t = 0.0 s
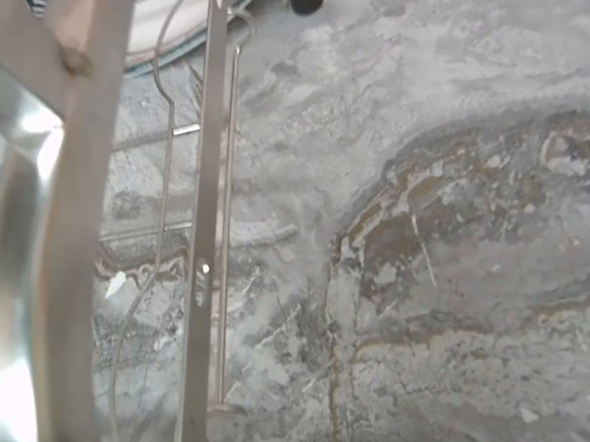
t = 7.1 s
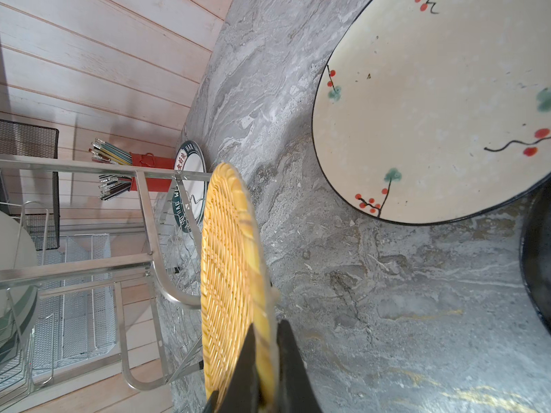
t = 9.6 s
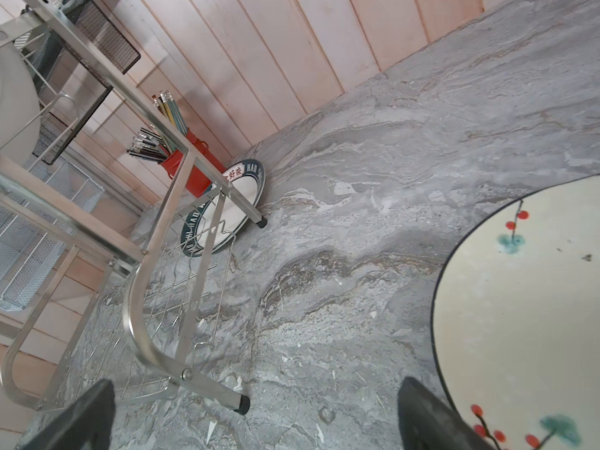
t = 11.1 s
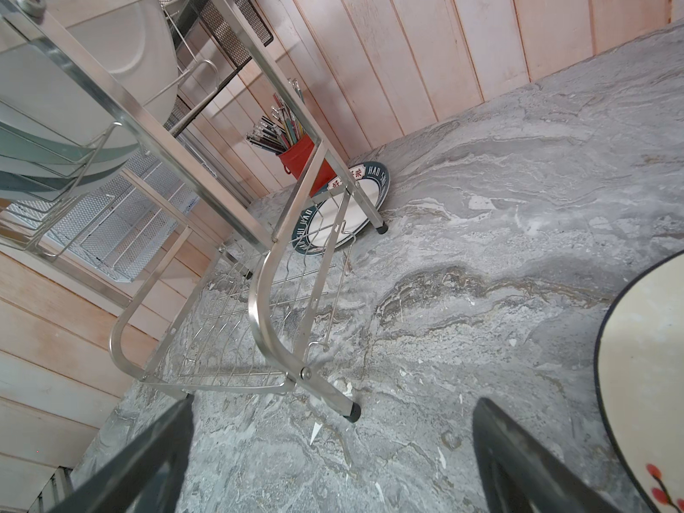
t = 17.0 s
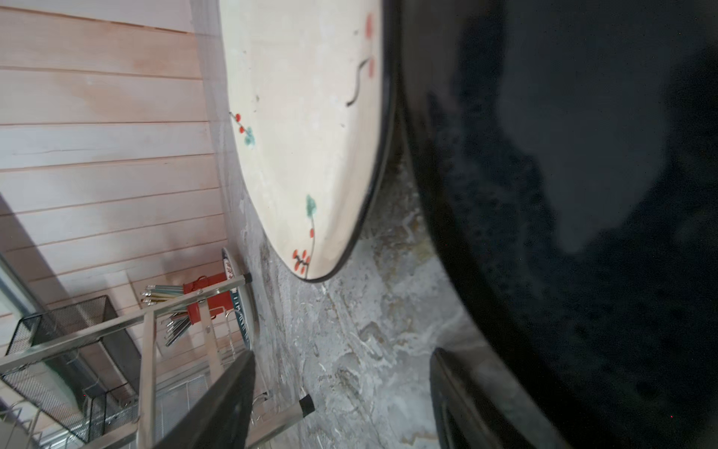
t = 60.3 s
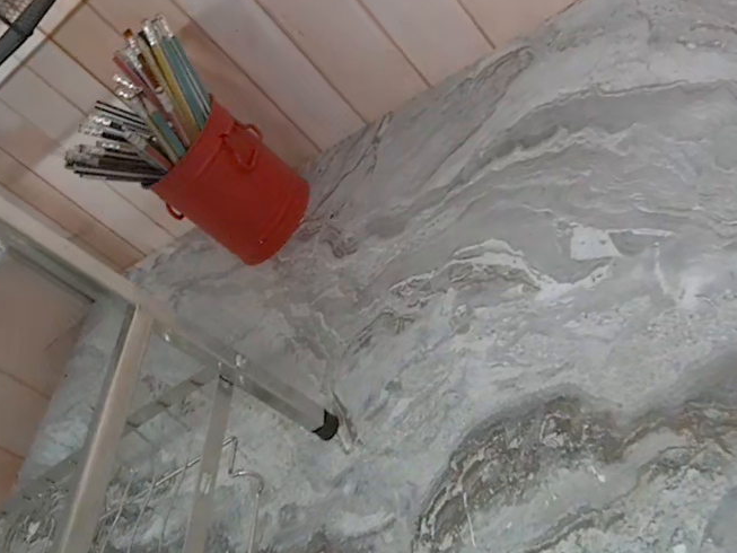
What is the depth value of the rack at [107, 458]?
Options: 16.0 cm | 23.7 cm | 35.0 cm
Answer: 35.0 cm
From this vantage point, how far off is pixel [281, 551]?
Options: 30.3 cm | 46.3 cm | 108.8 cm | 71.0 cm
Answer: 46.3 cm
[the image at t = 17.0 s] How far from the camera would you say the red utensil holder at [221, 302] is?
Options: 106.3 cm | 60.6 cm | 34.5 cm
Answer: 60.6 cm
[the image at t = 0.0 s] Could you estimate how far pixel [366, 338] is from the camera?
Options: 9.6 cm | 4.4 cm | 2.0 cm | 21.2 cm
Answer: 21.2 cm
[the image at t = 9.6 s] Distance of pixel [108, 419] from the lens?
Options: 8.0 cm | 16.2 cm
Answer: 8.0 cm
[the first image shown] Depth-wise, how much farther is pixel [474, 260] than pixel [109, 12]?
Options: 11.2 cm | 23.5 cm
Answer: 11.2 cm
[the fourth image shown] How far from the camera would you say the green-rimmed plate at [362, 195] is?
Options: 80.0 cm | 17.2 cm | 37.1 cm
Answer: 37.1 cm
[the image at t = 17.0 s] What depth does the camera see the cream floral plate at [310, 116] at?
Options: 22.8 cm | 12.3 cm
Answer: 12.3 cm
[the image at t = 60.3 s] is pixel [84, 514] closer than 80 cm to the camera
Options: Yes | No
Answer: Yes
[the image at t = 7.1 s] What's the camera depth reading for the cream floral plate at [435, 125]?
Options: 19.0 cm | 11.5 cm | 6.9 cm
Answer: 19.0 cm
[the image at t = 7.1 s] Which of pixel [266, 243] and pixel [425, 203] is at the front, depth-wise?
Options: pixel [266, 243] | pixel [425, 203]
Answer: pixel [425, 203]
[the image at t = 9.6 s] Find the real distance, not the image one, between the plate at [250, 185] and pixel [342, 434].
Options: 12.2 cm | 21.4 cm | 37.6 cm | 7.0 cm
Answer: 37.6 cm
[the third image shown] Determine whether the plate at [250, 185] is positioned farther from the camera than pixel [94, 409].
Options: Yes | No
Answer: Yes
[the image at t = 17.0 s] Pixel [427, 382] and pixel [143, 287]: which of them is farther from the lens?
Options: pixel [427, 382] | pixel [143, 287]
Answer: pixel [143, 287]
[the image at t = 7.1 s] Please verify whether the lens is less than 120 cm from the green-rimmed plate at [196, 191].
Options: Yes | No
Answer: Yes
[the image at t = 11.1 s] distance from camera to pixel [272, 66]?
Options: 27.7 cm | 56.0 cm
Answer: 27.7 cm
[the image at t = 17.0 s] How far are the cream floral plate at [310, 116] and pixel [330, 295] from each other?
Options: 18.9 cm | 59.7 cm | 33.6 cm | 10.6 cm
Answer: 10.6 cm
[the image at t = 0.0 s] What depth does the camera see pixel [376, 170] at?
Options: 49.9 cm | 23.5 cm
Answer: 23.5 cm
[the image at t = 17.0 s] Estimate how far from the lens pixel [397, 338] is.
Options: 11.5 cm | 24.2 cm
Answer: 11.5 cm
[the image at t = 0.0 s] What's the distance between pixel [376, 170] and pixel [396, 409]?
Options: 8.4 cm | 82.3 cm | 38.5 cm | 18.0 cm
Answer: 8.4 cm
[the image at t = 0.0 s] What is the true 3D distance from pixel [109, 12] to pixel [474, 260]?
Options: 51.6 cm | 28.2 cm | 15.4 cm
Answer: 15.4 cm
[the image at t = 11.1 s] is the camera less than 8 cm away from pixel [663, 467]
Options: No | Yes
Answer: No
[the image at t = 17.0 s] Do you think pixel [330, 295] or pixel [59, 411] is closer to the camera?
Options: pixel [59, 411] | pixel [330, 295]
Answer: pixel [330, 295]
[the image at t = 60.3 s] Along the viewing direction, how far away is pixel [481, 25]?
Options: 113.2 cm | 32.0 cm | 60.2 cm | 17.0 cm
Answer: 60.2 cm
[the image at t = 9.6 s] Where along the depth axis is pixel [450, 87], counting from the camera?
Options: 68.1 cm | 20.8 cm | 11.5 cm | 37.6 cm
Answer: 37.6 cm
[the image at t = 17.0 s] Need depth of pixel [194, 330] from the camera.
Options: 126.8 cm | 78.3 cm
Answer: 78.3 cm
